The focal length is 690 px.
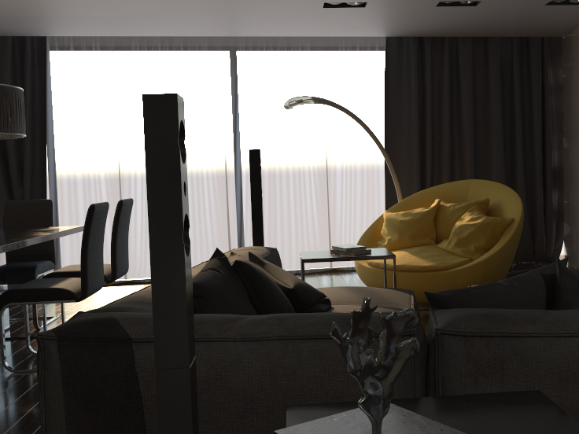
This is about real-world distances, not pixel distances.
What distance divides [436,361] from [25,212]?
15.5 ft

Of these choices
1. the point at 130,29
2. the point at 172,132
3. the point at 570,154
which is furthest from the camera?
the point at 570,154

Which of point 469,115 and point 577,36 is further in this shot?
point 469,115

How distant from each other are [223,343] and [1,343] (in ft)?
9.05

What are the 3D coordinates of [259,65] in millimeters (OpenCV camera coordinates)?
(-310, -1624, 7448)

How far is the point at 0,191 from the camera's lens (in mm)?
7131

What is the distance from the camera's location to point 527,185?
759 centimetres

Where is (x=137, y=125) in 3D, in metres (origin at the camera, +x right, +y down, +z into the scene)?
(-1.57, -0.95, 7.34)

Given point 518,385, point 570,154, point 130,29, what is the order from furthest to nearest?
1. point 570,154
2. point 130,29
3. point 518,385

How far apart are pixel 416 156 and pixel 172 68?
9.01 ft

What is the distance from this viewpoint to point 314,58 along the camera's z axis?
754 centimetres

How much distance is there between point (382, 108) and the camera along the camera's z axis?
7.60 m

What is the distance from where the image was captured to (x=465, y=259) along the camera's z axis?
5.20 m

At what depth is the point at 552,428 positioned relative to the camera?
1.36m

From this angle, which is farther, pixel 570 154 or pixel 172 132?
pixel 570 154

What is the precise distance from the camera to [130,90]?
7.40 m

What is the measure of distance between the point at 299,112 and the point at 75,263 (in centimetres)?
285

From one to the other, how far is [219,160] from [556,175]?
376 centimetres

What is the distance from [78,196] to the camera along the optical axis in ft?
24.1

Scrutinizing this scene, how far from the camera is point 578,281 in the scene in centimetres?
199

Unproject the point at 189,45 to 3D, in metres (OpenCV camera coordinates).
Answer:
(-1.05, -1.81, 7.38)

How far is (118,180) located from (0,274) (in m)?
2.49

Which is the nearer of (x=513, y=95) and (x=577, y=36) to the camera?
(x=577, y=36)
